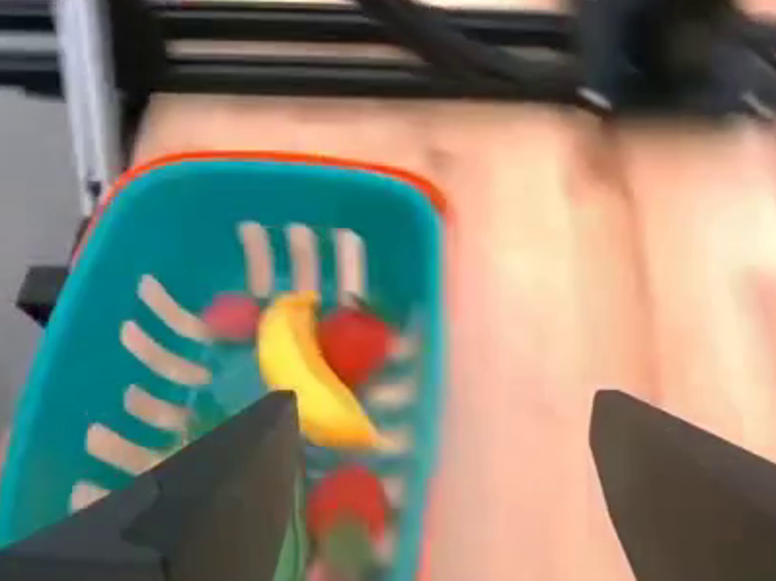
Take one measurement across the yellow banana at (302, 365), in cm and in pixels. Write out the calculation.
Actual size ≈ 8.6 cm
Edges: (273, 301), (339, 447)
Size in pixels = √((339 − 273)² + (447 − 301)²) = 160 px
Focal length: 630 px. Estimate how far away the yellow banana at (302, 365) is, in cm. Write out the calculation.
Distance from the camera = focal length × actual size ÷ size in pixels = 630 × 8.6 ÷ 160 = 33.9 cm
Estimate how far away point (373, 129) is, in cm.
42.8
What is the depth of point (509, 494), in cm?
31.8
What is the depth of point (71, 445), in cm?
25.9
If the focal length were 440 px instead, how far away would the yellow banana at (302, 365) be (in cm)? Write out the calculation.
Distance from the camera = focal length × actual size ÷ size in pixels = 440 × 8.6 ÷ 160 = 23.6 cm
